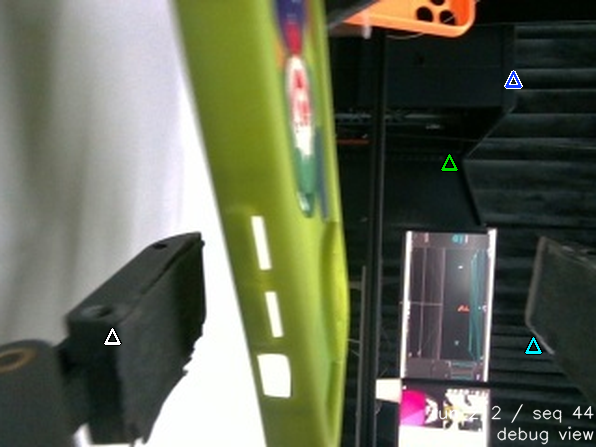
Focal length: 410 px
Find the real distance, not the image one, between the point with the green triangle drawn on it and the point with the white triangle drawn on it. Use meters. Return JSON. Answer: {"answer_m": 1.617}
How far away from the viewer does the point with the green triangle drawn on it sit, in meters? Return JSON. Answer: {"answer_m": 1.536}
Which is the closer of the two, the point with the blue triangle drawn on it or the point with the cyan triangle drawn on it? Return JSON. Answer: {"answer": "point with the blue triangle drawn on it"}
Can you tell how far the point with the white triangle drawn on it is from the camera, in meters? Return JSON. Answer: {"answer_m": 0.064}
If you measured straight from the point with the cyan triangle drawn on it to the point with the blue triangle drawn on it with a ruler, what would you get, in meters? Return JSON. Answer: {"answer_m": 1.172}
